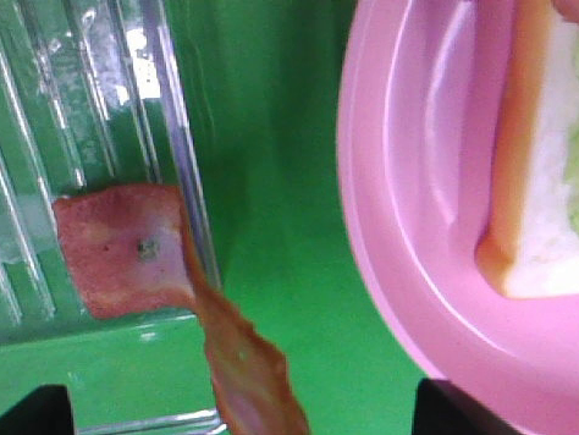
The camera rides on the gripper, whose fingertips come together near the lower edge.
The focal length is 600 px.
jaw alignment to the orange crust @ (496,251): right by 72 mm; up by 17 mm
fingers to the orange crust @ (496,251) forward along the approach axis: 57 mm
